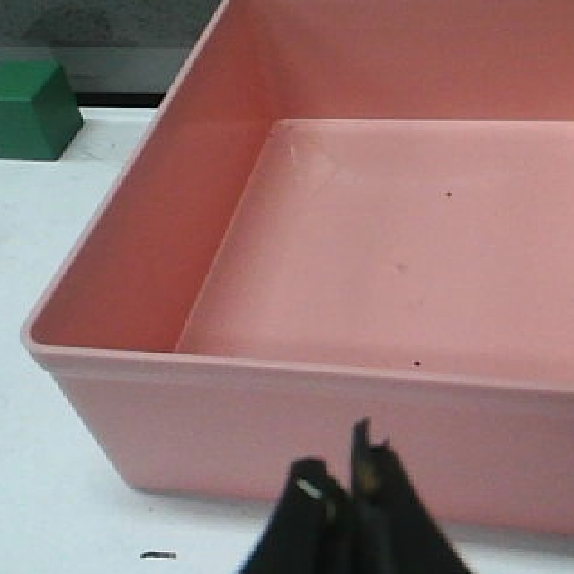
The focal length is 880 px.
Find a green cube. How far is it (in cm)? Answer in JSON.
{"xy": [26, 112], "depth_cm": 58.5}
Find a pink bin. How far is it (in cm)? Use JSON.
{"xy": [385, 211], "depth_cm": 52.6}
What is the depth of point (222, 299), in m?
0.49
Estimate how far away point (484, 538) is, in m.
0.37
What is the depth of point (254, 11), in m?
0.56
